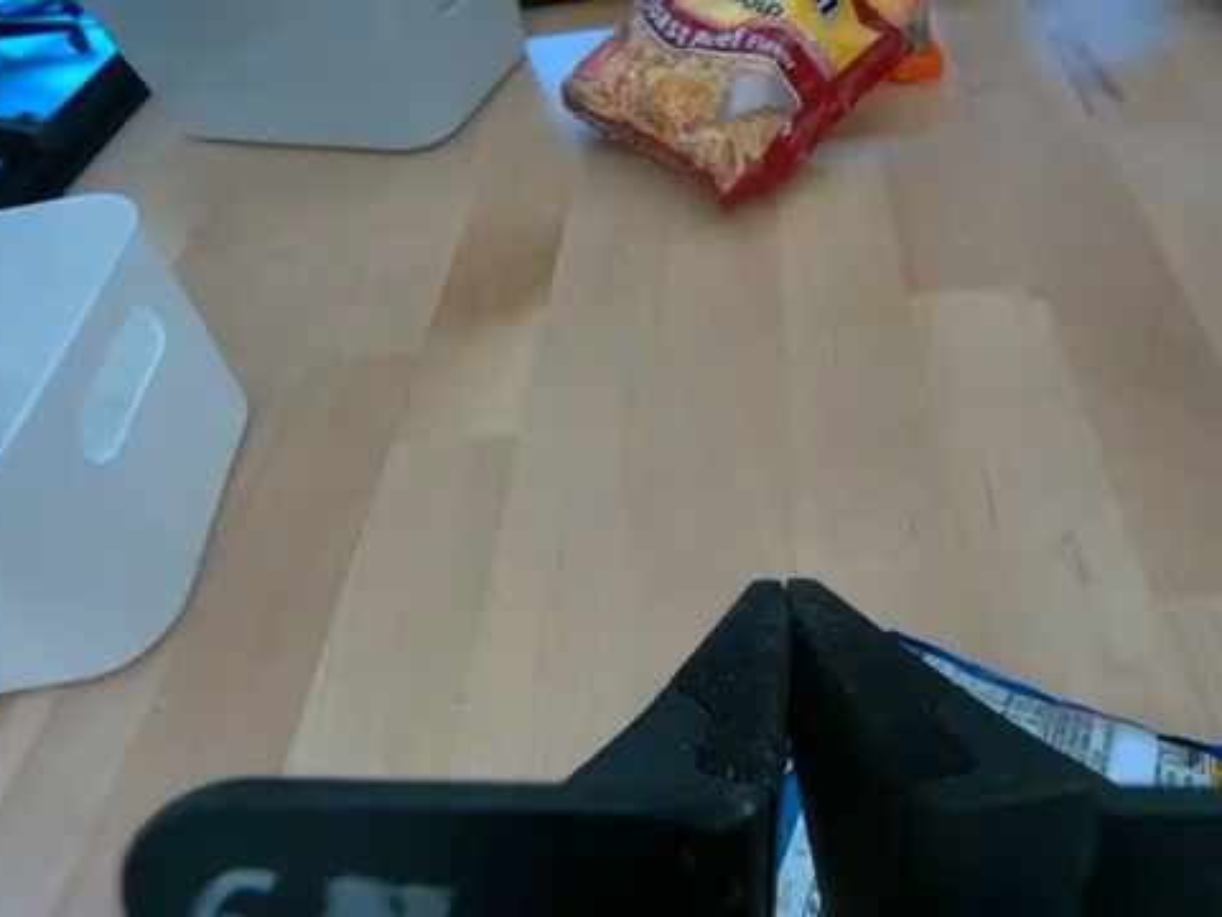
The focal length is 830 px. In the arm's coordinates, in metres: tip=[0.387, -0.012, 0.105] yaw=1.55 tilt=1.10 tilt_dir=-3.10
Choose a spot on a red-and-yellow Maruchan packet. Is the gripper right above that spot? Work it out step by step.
Red-and-yellow Maruchan packet: pixel (721, 80)
Going straight down, the gripper lands at: (805, 876)
Error right in the image ~ -0.009 m
Error up in the image ~ 0.292 m
Image right, in the arm's axes = (cos(yaw), sin(yaw)) = (cos(1.55), sin(1.55)) = (0.021, 1.000)
Image up, in the arm's axes = (-sin(yaw), cos(yaw)) = (-1.000, 0.021)
Move = error right * image right + error up * image up = -0.009 * (0.021, 1.000) + 0.292 * (-1.000, 0.021) = (-0.292, -0.003) m
New position = tip + move = (0.387, -0.012) + (-0.292, -0.003) = (0.095, -0.015) m
Length of the move = sqrt((-0.292)**2 + (-0.003)**2) = 0.292 m
Lined up (within 0.02 m)? 0.292 >= 0.02, so no
